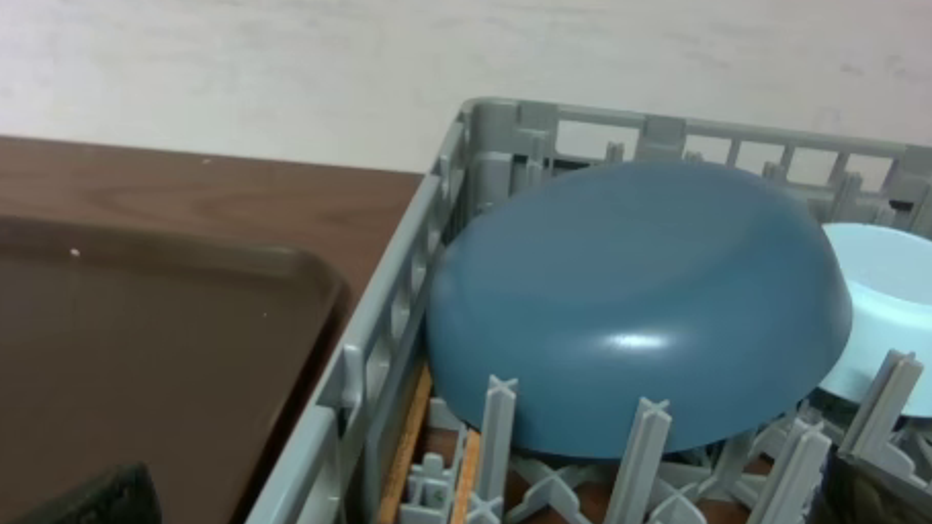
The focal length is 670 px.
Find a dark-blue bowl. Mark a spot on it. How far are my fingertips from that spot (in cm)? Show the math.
Where the fingertips would meet: pixel (471, 517), depth ≈ 9.5 cm
Dark-blue bowl: pixel (640, 283), depth ≈ 26.0 cm
Ahead = object depth − fingertip depth = 26.0 − 9.5 = 16.5 cm
Right of the fingertips ≈ 6.5 cm
Down from the fingertips ≈ -3.1 cm
Total distance = √(ahead² + right² + down²) = √(16.5² + 6.5² + (-3.1)²) = 18.0 cm
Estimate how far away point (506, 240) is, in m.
0.308
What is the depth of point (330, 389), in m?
0.220
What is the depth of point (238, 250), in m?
0.458
